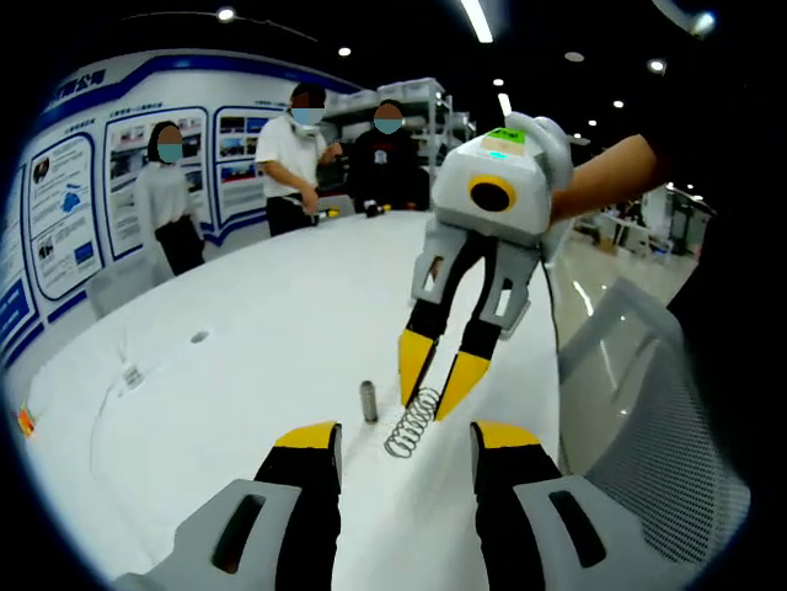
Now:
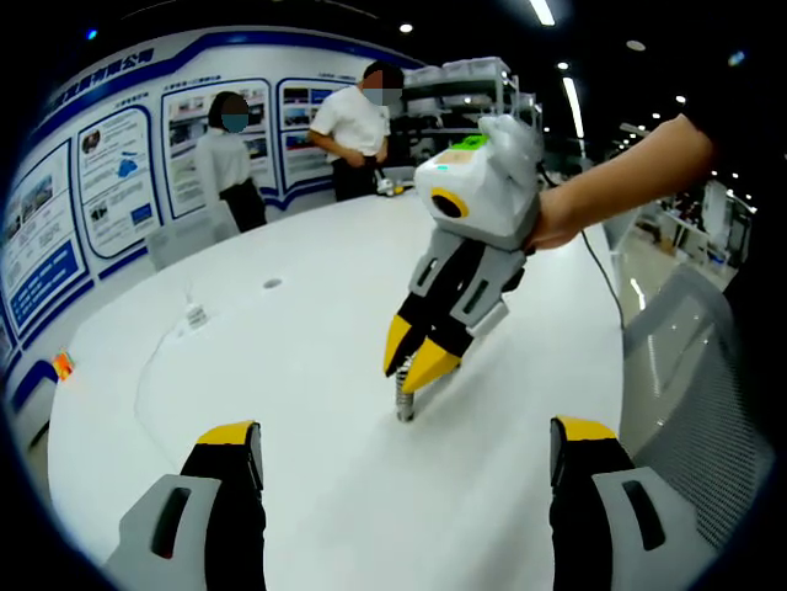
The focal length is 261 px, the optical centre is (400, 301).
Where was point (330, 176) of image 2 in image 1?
[263, 209]
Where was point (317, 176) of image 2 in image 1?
[251, 209]
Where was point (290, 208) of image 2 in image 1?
[226, 244]
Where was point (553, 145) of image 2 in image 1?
hidden
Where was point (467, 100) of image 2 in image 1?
[402, 122]
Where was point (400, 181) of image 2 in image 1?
[332, 211]
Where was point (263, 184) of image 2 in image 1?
[202, 218]
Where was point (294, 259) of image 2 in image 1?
[221, 307]
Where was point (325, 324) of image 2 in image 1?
[248, 381]
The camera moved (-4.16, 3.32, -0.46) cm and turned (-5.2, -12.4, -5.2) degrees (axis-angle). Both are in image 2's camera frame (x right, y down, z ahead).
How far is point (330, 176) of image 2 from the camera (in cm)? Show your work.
Same point in image 1: (263, 209)
Lens distortion: too large to triangulate
Depth ≈ 229.5 cm
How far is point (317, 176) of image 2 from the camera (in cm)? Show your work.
Same point in image 1: (251, 209)
Lens distortion: too large to triangulate
Depth ≈ 219.5 cm
